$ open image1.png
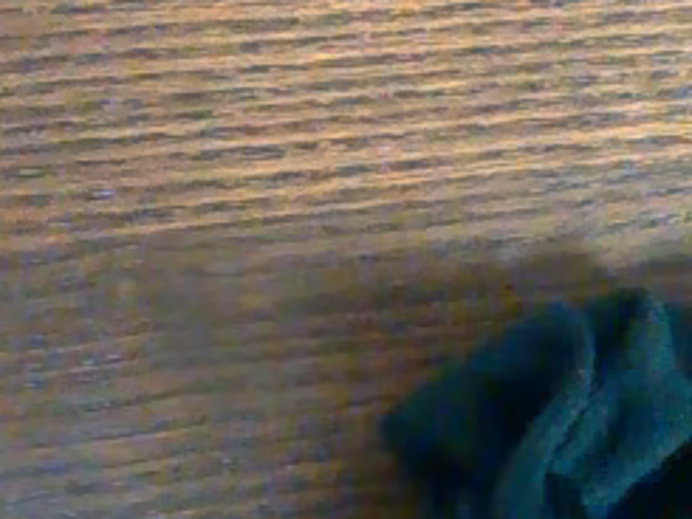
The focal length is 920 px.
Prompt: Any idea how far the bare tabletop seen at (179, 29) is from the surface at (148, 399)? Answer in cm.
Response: 4.0 centimeters.

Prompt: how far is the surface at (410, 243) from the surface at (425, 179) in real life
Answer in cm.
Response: 0.7 centimeters.

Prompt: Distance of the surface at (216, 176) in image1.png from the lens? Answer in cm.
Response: 10.4 centimeters.

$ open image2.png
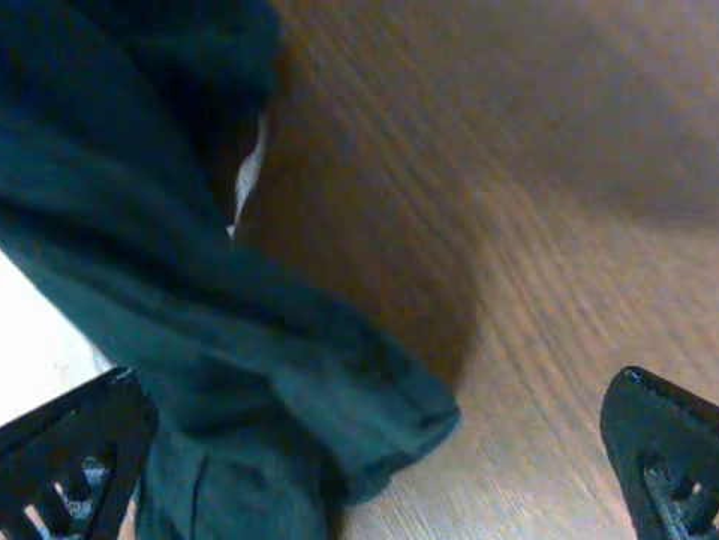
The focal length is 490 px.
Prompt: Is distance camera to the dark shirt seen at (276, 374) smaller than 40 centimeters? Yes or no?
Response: Yes.

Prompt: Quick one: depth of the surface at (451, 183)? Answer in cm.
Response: 19.7 centimeters.

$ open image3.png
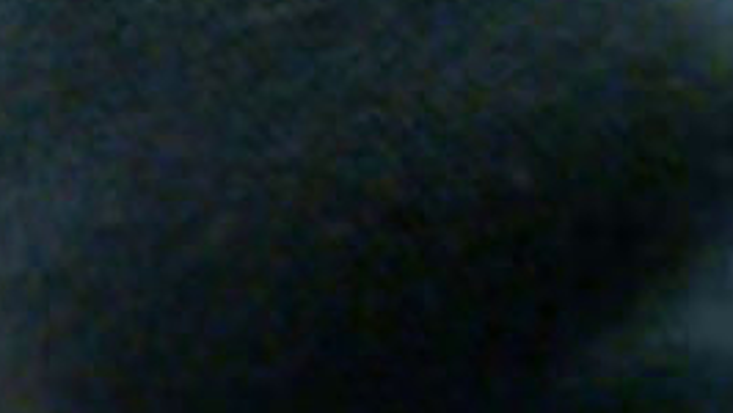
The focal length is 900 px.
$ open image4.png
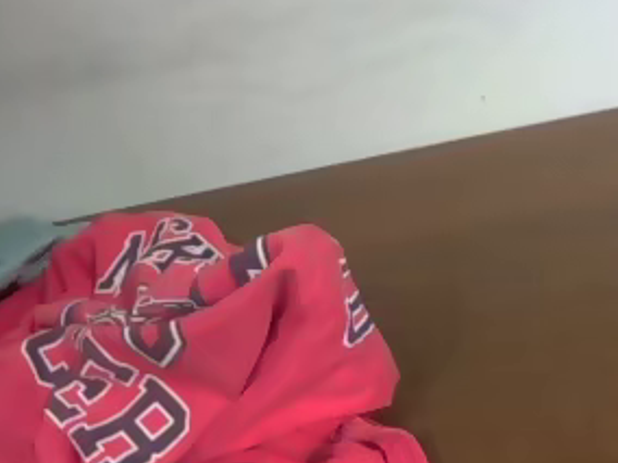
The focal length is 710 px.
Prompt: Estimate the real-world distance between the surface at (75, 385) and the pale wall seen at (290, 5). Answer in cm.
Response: 35.9 centimeters.

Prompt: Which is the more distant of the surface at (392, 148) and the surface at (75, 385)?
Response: The surface at (392, 148).

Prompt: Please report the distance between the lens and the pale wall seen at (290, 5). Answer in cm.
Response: 56.5 centimeters.

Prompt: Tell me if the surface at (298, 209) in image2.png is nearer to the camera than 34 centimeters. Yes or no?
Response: Yes.

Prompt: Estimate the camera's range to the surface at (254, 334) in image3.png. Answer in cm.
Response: 6.8 centimeters.

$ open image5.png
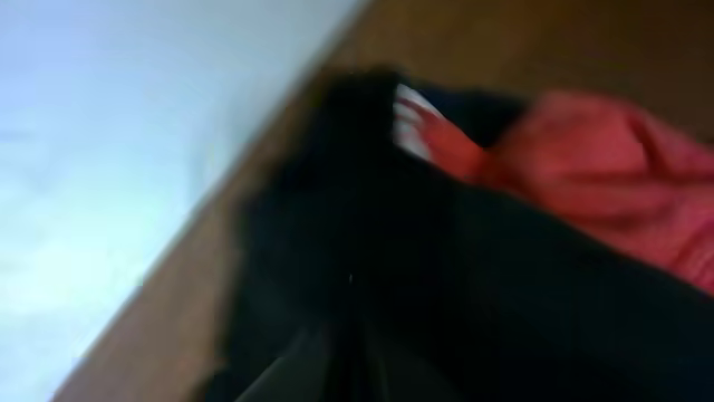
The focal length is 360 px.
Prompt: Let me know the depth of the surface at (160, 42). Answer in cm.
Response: 25.3 centimeters.

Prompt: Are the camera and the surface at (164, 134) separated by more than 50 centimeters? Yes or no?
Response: No.

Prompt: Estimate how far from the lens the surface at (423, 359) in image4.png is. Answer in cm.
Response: 37.3 centimeters.

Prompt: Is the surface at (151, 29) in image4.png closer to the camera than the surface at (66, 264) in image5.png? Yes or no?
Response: No.

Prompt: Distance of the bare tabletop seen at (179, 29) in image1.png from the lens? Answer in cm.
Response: 10.4 centimeters.

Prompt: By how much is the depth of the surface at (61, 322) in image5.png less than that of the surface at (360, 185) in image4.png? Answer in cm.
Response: 16.8 centimeters.

